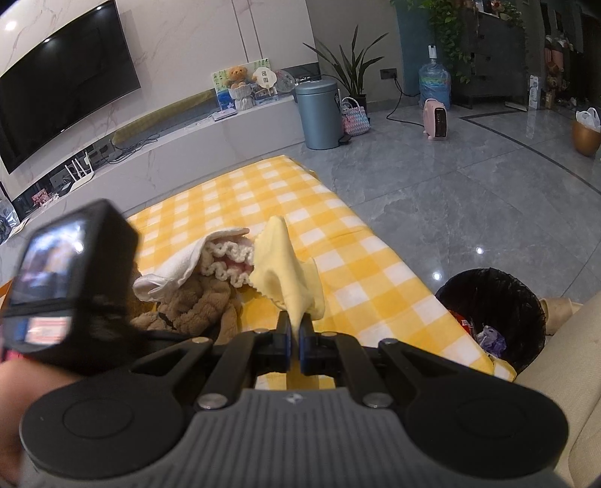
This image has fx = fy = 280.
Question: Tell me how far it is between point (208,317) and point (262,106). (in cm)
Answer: 157.1 cm

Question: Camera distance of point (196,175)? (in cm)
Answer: 160.4 cm

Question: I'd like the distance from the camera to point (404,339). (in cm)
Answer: 23.3 cm

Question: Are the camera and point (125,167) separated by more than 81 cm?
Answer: Yes

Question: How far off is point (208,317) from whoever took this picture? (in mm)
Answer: 252 mm

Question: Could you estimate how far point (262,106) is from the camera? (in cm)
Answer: 150.9 cm

